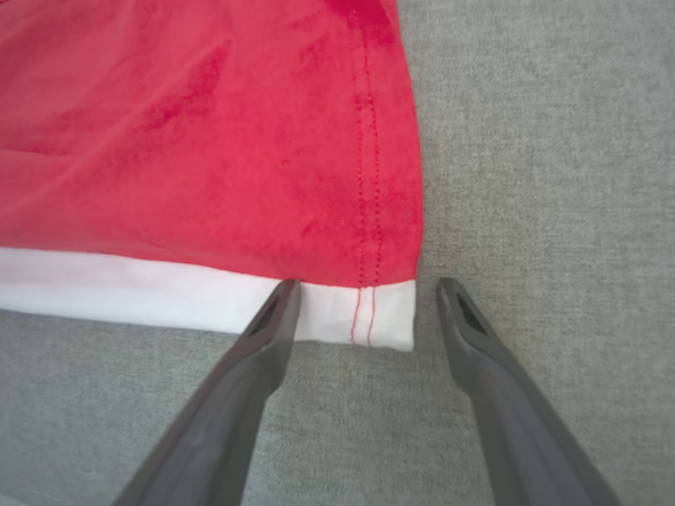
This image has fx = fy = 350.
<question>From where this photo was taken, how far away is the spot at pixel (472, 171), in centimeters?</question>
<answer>From the lens, the spot at pixel (472, 171) is about 9.3 centimeters away.</answer>
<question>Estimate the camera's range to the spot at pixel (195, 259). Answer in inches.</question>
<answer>The spot at pixel (195, 259) is at a depth of 4.6 inches.</answer>
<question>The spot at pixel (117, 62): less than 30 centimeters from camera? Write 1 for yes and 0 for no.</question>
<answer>1</answer>
